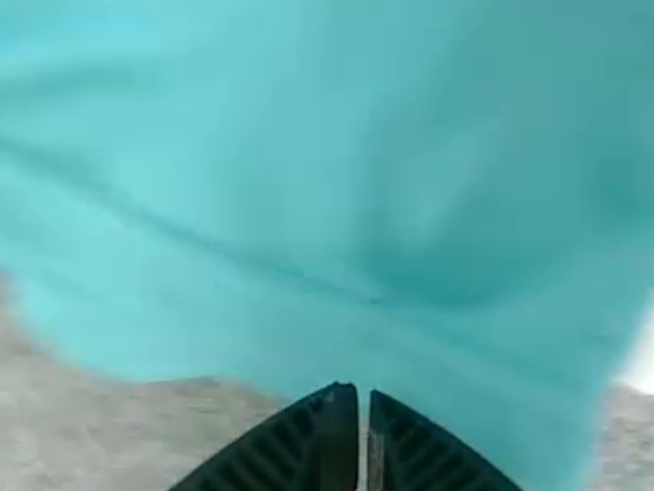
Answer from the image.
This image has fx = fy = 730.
The camera is separated from the point at column 643, row 456 by 195 mm.
The camera is separated from the point at column 283, row 31 by 144 mm.
The camera is separated from the point at column 243, row 86 by 144 mm.
The camera is separated from the point at column 446, row 83 by 145 mm.
The camera is separated from the point at column 498, row 62 by 143 mm.
